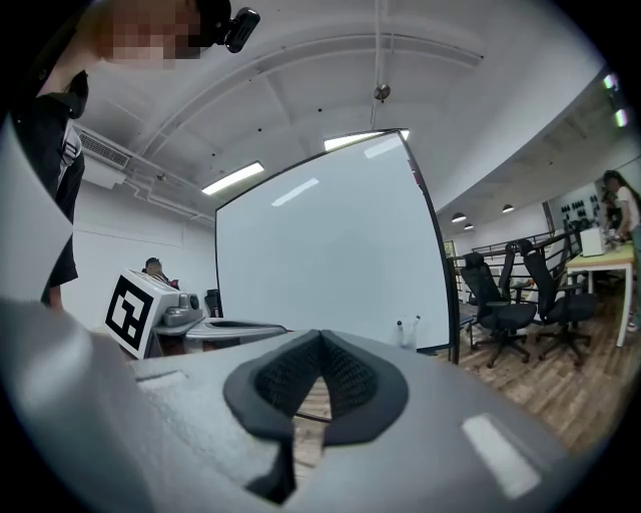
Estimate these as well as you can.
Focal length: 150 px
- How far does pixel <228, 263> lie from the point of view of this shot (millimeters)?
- 828 mm
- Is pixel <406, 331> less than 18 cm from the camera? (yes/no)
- No
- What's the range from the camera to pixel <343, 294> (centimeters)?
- 57.2 cm
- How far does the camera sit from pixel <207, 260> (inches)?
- 130.6 in
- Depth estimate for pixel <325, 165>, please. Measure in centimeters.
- 62.6 cm
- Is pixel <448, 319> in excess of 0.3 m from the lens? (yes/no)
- Yes
